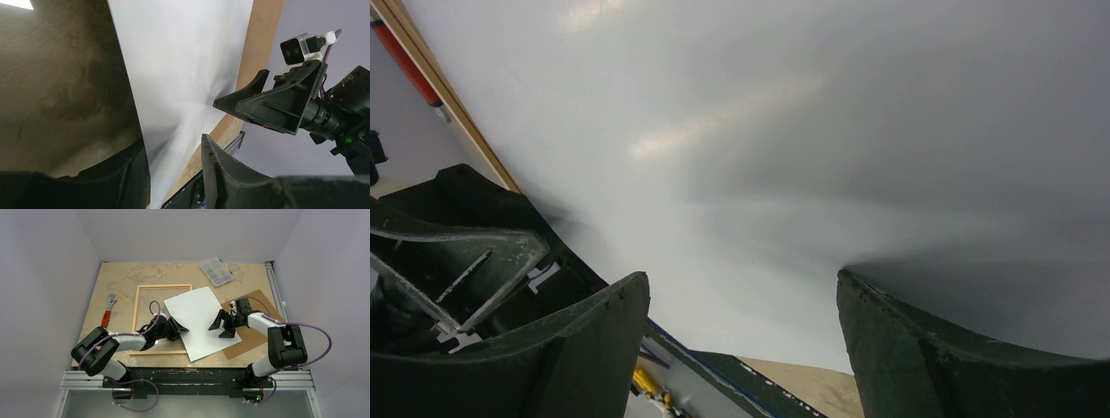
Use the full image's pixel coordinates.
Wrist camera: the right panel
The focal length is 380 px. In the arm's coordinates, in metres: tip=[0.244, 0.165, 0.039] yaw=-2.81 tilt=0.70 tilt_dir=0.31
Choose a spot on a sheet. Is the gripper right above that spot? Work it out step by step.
Sheet: pixel (807, 130)
Going straight down, the gripper lands at: (780, 243)
Gap right in the picture ≈ 0.005 m
Gap up in the picture ≈ 0.058 m
Picture right, in the arm's axes = (cos(yaw), sin(yaw)) = (cos(-2.81), sin(-2.81)) = (-0.946, -0.326)
Picture up, in the arm's axes = (-sin(yaw), cos(yaw)) = (0.326, -0.946)
Move = gap right × picture right + gap up × picture up = 0.005 × (-0.946, -0.326) + 0.058 × (0.326, -0.946) = (0.014, -0.056) m
New position = tip + move = (0.244, 0.165) + (0.014, -0.056) = (0.258, 0.109) m
Length of the move = √(0.014² + (-0.056)²) = 0.058 m
Lined up (within 0.02 m)? 0.058 ≥ 0.02, so no
